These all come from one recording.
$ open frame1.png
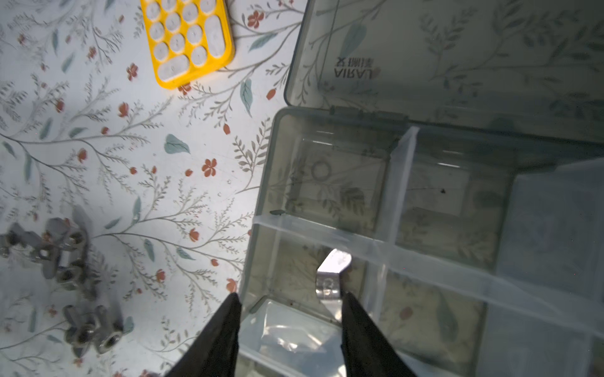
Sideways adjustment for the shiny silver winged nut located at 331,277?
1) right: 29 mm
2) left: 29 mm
1
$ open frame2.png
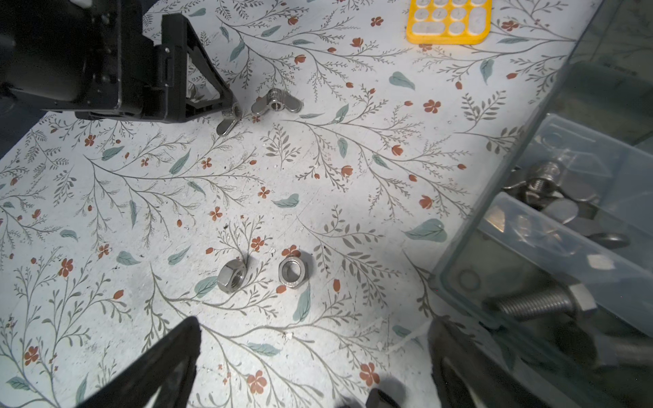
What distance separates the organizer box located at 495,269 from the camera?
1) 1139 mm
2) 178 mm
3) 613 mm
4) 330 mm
2
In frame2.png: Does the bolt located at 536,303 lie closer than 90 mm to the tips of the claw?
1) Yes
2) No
2
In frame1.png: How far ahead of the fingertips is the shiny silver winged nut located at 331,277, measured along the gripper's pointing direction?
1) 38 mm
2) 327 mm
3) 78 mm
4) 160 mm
1
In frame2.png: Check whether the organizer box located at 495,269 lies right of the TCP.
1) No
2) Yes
2
